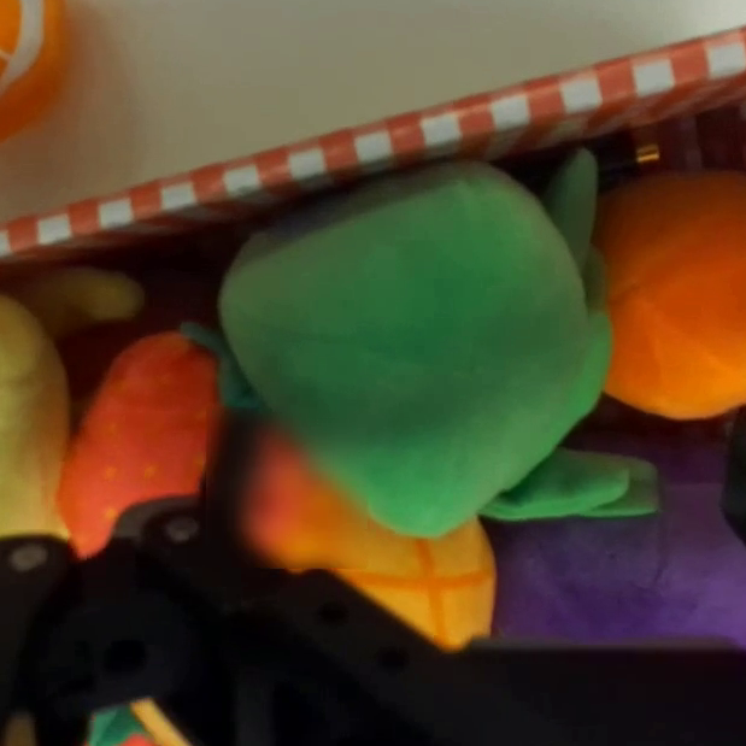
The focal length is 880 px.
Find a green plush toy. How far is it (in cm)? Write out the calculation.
Pixel: (407, 327)
Edge pixels: (277, 419), (580, 272)
Apparent span = sqrt((580 - 277)**2 + (419 - 272)**2) = 337 px
Real span ~ 5.7 cm
Depth = focal length * real span / apparent span = 880 * 5.7 / 337 = 14.9 cm
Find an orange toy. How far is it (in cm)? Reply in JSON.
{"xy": [703, 291], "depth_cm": 18.1}
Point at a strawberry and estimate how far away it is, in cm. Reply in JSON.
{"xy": [142, 436], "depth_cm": 15.9}
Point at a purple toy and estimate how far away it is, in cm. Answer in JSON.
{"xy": [633, 569], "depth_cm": 18.5}
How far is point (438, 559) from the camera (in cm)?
16.0
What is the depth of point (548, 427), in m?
0.15
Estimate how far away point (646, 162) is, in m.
0.22
